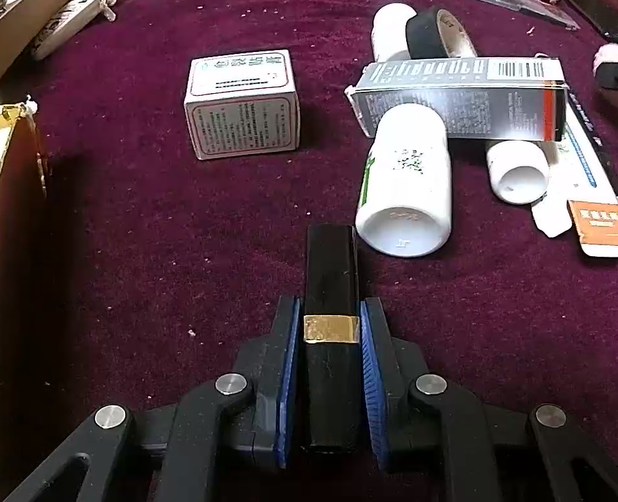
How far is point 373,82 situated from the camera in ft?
0.526

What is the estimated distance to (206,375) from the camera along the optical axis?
118mm

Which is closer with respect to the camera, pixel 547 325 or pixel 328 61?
pixel 547 325

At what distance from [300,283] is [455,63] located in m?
0.114

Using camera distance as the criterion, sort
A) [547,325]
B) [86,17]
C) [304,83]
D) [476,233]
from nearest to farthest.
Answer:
[547,325] < [476,233] < [304,83] < [86,17]

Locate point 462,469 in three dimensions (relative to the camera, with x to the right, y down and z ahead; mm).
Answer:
(26, 39, 57)

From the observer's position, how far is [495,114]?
14.1 cm

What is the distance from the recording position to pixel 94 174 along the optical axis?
16.7cm

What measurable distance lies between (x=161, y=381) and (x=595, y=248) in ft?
0.550

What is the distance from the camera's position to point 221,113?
15.0 cm

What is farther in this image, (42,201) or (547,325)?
(42,201)

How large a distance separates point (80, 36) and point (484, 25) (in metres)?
0.345

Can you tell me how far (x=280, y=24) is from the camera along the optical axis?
252mm

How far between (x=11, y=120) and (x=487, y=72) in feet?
0.703

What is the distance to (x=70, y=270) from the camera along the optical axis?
0.138m

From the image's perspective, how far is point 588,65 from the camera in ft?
0.819

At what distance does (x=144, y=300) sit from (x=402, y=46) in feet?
0.542

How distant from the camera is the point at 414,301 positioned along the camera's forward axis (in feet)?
0.439

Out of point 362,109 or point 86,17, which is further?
point 86,17

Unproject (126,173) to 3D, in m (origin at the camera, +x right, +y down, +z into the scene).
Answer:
(-0.086, -0.035, 0.167)

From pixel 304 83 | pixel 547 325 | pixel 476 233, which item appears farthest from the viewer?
pixel 304 83

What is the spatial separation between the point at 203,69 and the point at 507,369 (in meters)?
0.168

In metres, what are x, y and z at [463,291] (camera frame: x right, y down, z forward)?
(0.056, 0.015, 0.136)
